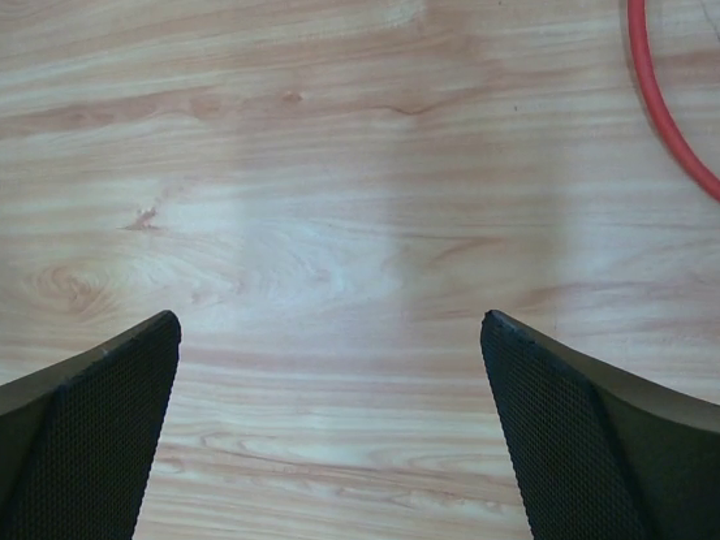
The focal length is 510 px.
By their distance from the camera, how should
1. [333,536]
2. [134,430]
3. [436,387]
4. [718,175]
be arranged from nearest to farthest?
[134,430] < [718,175] < [436,387] < [333,536]

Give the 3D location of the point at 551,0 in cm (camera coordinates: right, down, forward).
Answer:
(8.0, -11.3, 21.1)

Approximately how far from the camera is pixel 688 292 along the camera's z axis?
21.5cm

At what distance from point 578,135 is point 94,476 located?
0.212m

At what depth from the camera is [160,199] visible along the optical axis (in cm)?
27.5

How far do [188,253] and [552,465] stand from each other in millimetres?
222

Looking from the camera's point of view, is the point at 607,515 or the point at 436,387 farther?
the point at 436,387

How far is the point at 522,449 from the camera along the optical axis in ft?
0.401

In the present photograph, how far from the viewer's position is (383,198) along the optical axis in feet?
0.794

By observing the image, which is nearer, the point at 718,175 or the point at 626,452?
the point at 626,452

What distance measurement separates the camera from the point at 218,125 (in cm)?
25.9

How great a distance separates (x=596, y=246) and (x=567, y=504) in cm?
14.7

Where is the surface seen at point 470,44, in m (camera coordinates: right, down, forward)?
(0.049, -0.100, 0.222)

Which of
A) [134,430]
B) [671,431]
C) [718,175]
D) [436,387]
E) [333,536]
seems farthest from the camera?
[333,536]

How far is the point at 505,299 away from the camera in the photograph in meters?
0.234

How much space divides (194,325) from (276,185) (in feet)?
0.308

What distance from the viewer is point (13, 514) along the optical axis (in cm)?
7.2

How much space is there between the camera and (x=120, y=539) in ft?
0.354

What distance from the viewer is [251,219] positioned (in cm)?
26.2

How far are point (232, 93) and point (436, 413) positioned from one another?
19.2 cm

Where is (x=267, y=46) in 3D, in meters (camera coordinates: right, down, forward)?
(-0.046, -0.112, 0.246)

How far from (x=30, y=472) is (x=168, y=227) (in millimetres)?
216

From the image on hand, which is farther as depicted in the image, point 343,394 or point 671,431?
point 343,394
